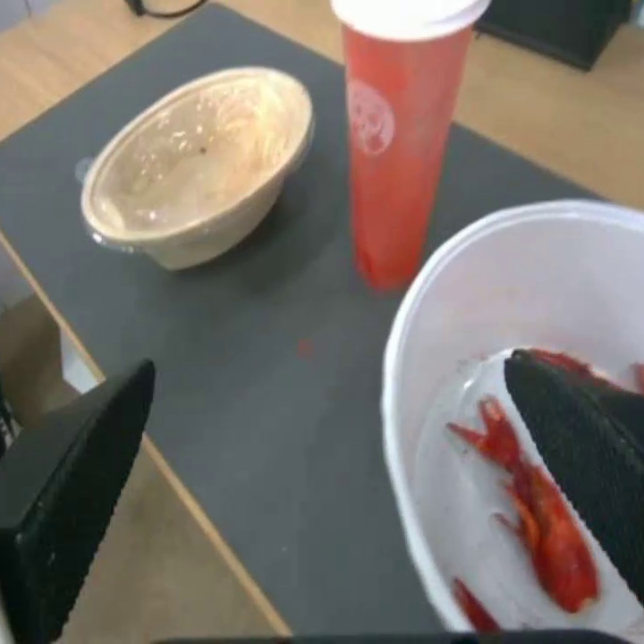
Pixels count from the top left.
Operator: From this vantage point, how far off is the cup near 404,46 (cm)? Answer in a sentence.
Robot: From the viewpoint of this photo, the cup near 404,46 is 23 centimeters away.
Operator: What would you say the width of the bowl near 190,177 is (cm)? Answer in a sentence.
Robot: The bowl near 190,177 is approximately 14 centimeters in width.
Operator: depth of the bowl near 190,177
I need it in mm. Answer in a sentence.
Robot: The camera sees the bowl near 190,177 at a depth of 442 millimeters.
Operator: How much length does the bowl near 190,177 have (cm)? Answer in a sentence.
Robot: The longest measurement of the bowl near 190,177 is around 21 centimeters.
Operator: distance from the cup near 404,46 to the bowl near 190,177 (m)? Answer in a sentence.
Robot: The distance from the cup near 404,46 to the bowl near 190,177 is 0.27 meters.
